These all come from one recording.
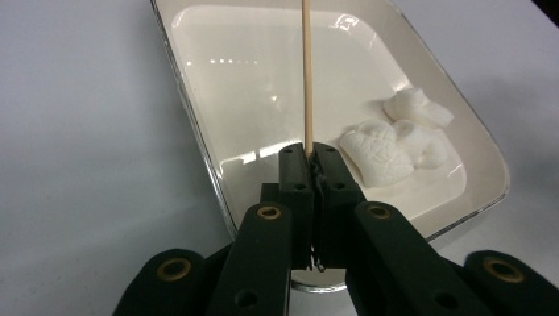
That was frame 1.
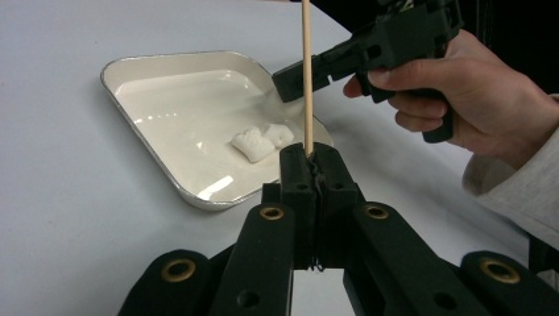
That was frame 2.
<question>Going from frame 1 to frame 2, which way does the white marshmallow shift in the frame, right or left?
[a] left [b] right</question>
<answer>a</answer>
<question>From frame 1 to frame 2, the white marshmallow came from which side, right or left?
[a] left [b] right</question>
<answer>b</answer>
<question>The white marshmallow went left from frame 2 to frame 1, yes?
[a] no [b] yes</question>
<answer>a</answer>
